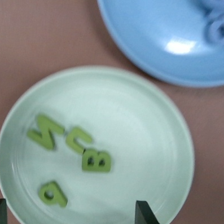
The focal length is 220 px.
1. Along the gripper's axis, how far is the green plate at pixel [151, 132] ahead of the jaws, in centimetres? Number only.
6.6
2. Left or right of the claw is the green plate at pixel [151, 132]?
right
